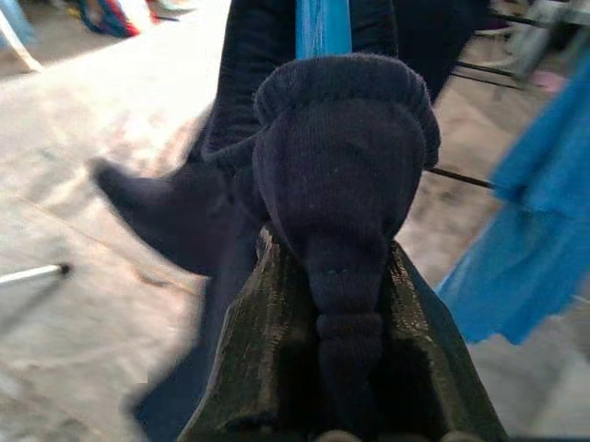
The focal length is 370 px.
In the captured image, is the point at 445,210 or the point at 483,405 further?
the point at 445,210

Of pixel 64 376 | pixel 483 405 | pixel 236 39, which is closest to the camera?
pixel 483 405

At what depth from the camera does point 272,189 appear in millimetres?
65

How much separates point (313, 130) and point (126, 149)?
1306mm

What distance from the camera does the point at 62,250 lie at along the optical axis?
3.149 ft

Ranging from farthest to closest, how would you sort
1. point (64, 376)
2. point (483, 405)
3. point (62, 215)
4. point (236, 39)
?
point (62, 215) → point (64, 376) → point (236, 39) → point (483, 405)

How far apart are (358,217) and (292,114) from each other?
21 mm

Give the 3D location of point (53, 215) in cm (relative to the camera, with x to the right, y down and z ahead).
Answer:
(-66.7, -0.7, 103.2)

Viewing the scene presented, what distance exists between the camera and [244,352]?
5.7cm

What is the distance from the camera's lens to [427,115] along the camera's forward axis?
70 millimetres

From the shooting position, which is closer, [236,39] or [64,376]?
[236,39]

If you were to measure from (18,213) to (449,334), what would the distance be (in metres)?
1.255

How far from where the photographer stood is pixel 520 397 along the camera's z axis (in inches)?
31.47

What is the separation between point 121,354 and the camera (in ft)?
2.616

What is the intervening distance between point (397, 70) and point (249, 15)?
11.7cm

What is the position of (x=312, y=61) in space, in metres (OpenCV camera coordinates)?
(0.003, -0.026, 0.062)

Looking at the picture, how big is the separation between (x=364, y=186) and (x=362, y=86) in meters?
0.017

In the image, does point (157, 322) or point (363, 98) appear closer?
point (363, 98)

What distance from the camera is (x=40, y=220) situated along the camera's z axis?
1021mm

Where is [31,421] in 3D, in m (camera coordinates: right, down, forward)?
(-0.502, 0.389, 0.720)

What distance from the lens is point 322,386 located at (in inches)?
2.38

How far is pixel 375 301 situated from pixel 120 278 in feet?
3.164

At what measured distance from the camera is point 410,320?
0.061 metres
